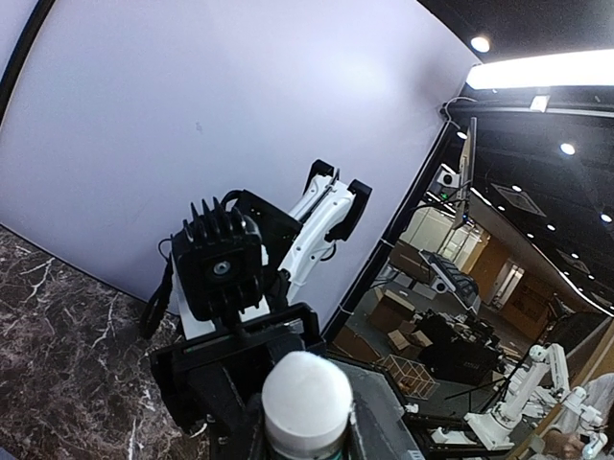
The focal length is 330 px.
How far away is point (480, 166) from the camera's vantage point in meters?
4.655

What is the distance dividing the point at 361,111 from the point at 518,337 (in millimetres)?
5375

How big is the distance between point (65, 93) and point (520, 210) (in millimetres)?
6011

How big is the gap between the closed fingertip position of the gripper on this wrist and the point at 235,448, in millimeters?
34

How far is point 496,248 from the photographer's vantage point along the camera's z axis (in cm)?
493.1

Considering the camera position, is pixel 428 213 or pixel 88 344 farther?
pixel 428 213

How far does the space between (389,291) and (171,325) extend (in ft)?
11.168

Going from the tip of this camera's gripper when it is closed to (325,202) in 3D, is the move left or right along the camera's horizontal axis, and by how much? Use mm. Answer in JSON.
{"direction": "right", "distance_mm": 31}

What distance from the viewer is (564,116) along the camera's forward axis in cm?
39.0

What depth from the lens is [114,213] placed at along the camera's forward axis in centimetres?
66.6

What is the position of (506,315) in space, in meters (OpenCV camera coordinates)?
(3.528, 1.437, 4.724)

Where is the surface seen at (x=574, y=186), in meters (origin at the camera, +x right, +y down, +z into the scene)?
(3.435, -0.562, 3.083)

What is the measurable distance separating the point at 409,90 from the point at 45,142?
0.864m

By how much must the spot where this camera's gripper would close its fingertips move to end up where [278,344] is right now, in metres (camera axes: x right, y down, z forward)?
(-0.013, 0.006, 0.076)

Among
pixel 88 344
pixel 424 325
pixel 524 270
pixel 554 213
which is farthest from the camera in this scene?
pixel 524 270

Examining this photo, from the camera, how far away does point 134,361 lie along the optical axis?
0.490 meters

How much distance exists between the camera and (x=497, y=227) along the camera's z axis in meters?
4.941

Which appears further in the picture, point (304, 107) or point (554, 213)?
point (554, 213)

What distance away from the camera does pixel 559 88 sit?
38.2 cm

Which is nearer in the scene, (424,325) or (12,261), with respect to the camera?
(12,261)

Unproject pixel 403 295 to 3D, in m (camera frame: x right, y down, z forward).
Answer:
(1.274, 0.783, 3.833)

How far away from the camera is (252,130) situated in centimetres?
67.3

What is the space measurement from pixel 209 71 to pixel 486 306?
18.496ft

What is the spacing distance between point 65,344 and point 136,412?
16.5 centimetres

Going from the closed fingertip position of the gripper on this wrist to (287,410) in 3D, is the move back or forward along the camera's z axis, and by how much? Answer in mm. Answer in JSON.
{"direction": "back", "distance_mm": 24}

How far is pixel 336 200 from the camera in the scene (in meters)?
0.419

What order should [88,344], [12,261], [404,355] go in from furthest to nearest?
[404,355], [12,261], [88,344]
